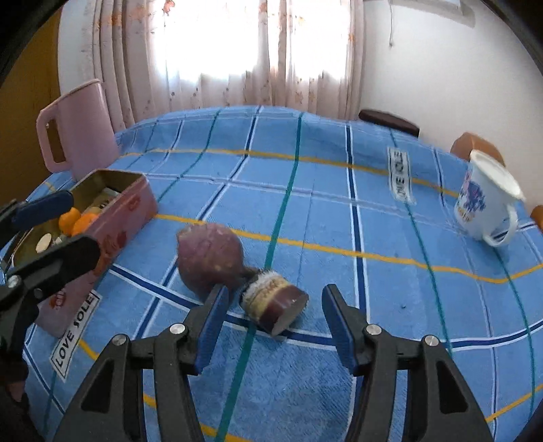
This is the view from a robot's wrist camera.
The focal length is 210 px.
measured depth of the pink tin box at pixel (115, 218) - 157 millimetres
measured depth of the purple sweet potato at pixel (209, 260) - 118 millimetres
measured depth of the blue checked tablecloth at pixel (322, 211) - 210 millimetres
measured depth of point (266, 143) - 296 millimetres
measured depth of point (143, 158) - 327 millimetres
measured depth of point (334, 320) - 90 millimetres
